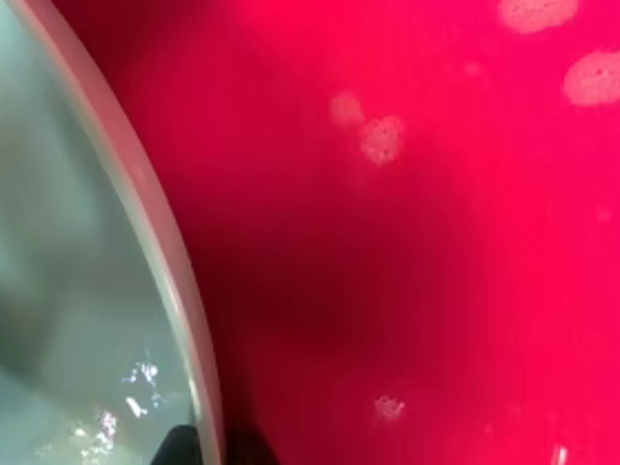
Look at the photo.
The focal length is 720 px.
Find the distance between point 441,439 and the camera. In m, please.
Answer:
0.089
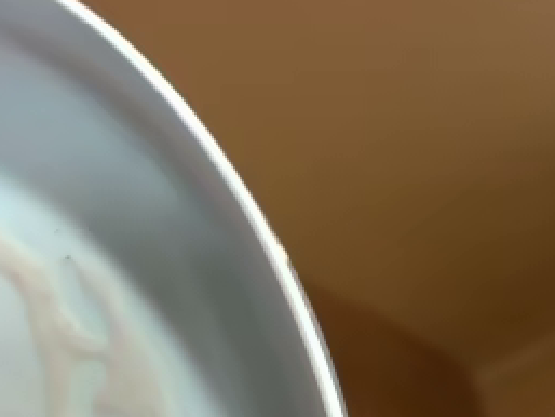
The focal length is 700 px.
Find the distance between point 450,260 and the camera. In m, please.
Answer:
0.721
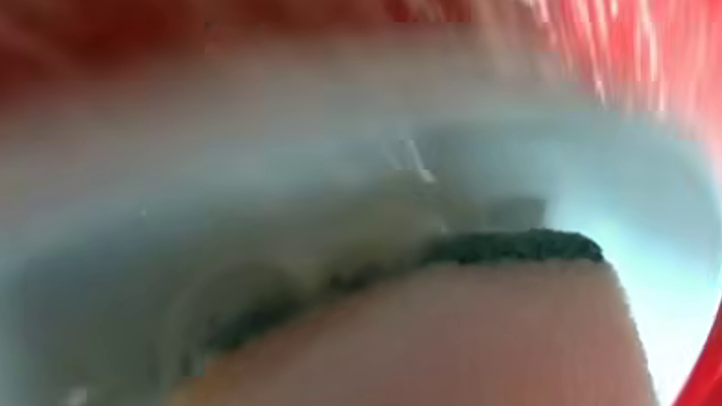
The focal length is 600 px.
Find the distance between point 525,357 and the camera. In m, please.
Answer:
0.071
